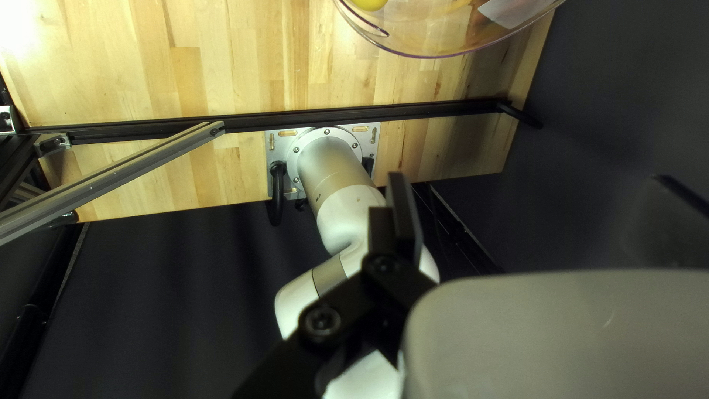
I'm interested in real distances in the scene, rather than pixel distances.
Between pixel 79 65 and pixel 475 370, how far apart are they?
566 millimetres

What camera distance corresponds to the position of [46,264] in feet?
2.487

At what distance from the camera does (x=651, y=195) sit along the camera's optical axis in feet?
0.427

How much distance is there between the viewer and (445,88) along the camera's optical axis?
0.645 meters

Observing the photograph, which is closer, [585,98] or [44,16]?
[44,16]

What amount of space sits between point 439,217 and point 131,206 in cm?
66.4

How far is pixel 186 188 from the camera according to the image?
1.985ft

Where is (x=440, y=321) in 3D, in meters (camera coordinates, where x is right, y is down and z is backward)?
(0.016, 0.022, -0.070)

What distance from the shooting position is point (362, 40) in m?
0.561

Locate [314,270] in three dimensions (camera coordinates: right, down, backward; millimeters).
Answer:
(-39, 76, -412)

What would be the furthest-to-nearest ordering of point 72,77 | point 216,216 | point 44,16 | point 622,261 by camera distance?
point 216,216 > point 622,261 > point 72,77 > point 44,16

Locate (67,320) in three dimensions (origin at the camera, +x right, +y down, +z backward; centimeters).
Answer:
(-49.6, 21.4, -68.5)

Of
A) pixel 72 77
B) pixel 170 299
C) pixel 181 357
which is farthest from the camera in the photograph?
pixel 170 299

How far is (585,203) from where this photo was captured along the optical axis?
63.0 cm

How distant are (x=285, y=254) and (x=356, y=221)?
0.437 metres

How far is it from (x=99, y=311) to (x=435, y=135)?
0.677 m

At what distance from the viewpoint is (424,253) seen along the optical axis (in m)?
0.424

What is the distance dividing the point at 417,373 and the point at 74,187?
1.442 ft

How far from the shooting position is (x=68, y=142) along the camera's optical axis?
491 mm

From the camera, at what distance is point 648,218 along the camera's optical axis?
0.429 feet

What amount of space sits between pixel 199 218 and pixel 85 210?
347mm

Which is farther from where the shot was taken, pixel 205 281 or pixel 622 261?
pixel 205 281

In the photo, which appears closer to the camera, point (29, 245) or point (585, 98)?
point (585, 98)
